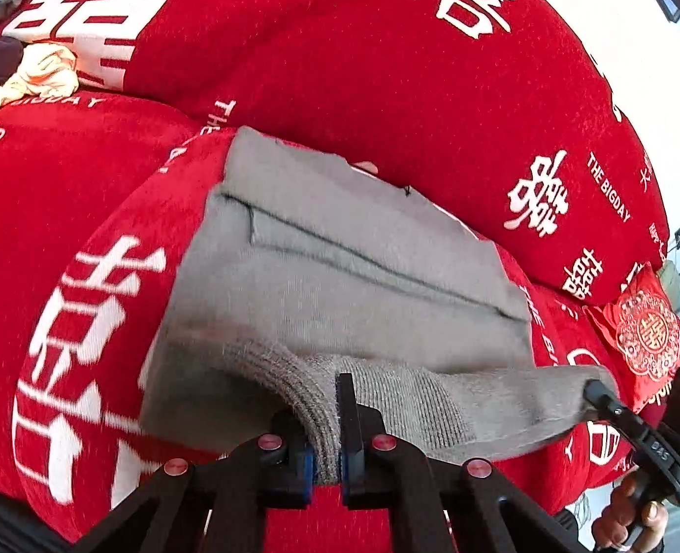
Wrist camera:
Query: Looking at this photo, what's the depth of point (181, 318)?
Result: It's 16.8 cm away.
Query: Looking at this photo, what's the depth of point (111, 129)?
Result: It's 27.4 cm away.
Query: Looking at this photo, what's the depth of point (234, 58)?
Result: It's 32.6 cm away.
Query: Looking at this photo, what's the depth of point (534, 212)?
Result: It's 51.3 cm away.
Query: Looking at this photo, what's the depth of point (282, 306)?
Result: It's 20.7 cm away.
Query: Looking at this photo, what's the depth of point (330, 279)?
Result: It's 24.5 cm away.
